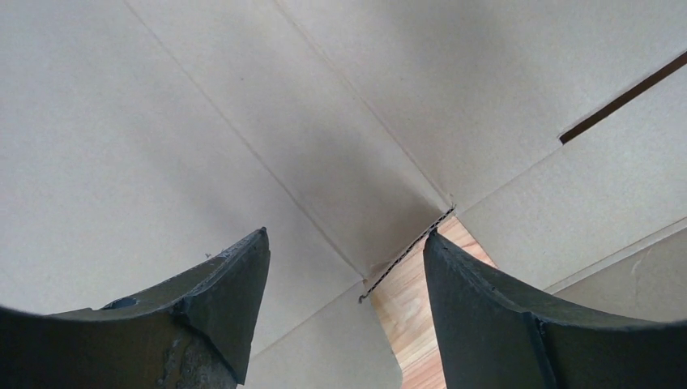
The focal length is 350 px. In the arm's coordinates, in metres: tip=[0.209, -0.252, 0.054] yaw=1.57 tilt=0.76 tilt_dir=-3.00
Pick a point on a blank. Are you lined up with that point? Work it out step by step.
Blank: pixel (267, 105)
Where the gripper would land if lowered vertically: (356, 219)
Error right in the picture ≈ -0.047 m
Error up in the picture ≈ 0.060 m
Picture right, in the arm's axes = (cos(yaw), sin(yaw)) = (cos(1.57), sin(1.57)) = (0.001, 1.000)
Picture up, in the arm's axes = (-sin(yaw), cos(yaw)) = (-1.000, 0.001)
Move = error right × picture right + error up × picture up = -0.047 × (0.001, 1.000) + 0.060 × (-1.000, 0.001) = (-0.060, -0.047) m
Target = tip + move = (0.209, -0.252) + (-0.060, -0.047) = (0.149, -0.299) m
Distance to move = √((-0.060)² + (-0.047)²) = 0.076 m
Lined up (within 0.02 m)? 0.076 ≥ 0.02, so no
